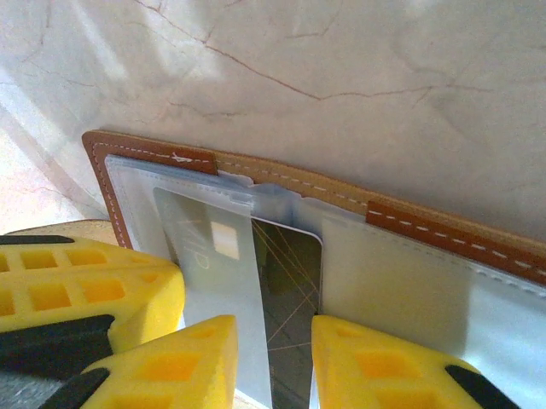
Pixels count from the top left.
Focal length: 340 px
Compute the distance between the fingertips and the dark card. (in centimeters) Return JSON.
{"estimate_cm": 1.4}
